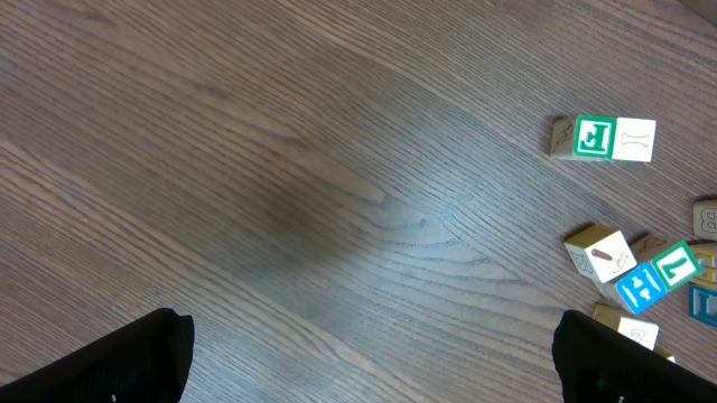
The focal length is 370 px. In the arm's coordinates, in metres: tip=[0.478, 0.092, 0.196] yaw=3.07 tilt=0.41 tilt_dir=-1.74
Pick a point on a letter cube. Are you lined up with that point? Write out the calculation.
Letter cube: pixel (598, 247)
Where the gripper would land: (348, 233)
Offset right in the image ≈ 0.187 m
Offset up in the image ≈ -0.007 m
Image right, in the arm's axes = (cos(yaw), sin(yaw)) = (cos(3.07), sin(3.07)) = (-0.997, 0.072)
Image up, in the arm's axes = (-sin(yaw), cos(yaw)) = (-0.072, -0.997)
Move = offset right × image right + offset up × image up = 0.187 × (-0.997, 0.072) + (-0.007) × (-0.072, -0.997) = (-0.186, 0.020) m
New position = tip + move = (0.478, 0.092) + (-0.186, 0.020) = (0.292, 0.112) m
Length of the move = √((-0.186)² + 0.020²) = 0.187 m
Lined up (within 0.02 m)? 0.187 ≥ 0.02, so no
